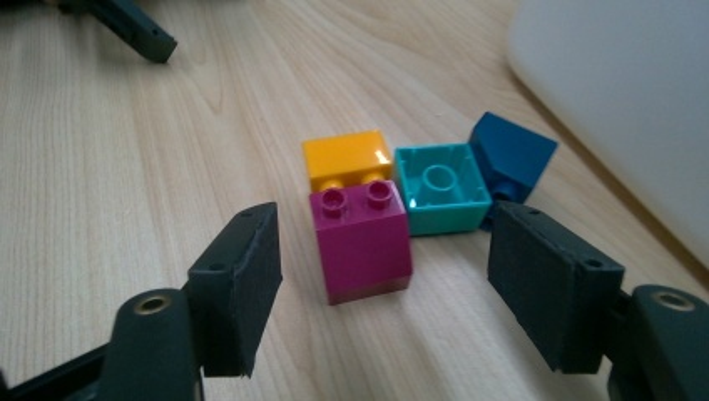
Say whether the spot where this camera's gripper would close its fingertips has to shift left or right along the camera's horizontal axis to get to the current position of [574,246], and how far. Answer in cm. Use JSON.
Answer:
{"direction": "right", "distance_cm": 3.6}

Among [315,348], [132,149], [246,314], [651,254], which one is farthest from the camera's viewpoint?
[132,149]

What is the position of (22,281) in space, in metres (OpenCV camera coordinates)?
(-0.127, 0.031, 0.139)

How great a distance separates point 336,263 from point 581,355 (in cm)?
7.2

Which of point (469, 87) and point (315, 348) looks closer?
point (315, 348)

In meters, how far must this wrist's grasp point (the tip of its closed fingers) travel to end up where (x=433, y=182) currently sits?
0.04

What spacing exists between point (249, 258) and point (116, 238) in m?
0.11

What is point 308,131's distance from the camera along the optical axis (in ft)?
0.62

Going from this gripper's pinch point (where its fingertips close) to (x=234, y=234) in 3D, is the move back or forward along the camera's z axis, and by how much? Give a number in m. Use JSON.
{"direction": "back", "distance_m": 0.033}

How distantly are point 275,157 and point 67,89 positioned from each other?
0.444 ft

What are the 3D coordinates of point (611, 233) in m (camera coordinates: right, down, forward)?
(0.111, 0.014, 0.155)

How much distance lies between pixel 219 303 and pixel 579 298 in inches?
2.64

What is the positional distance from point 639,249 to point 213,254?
0.17 metres

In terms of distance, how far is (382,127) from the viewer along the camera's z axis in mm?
191

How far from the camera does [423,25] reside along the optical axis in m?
0.25

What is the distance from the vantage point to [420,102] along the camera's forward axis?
0.20 metres

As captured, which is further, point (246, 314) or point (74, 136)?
point (74, 136)

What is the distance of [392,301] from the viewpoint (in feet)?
0.45

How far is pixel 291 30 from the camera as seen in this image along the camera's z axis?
24.4cm

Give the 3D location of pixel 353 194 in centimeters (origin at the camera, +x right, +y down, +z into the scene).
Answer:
(0.0, -0.2, 12.9)

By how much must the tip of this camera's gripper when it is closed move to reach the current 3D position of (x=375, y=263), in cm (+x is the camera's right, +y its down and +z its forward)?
(-0.2, 1.5, 1.1)

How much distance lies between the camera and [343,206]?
0.397 feet

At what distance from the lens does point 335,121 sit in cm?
19.3

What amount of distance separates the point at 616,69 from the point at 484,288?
0.10 metres

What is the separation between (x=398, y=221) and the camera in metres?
0.12

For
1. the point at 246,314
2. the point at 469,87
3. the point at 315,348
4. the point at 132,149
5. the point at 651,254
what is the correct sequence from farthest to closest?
the point at 469,87
the point at 132,149
the point at 651,254
the point at 315,348
the point at 246,314

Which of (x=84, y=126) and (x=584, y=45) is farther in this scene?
(x=84, y=126)
